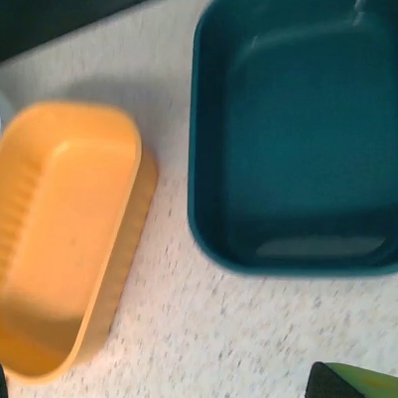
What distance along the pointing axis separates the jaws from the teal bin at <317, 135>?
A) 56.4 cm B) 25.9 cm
B
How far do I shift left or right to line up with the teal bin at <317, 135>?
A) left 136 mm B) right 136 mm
B
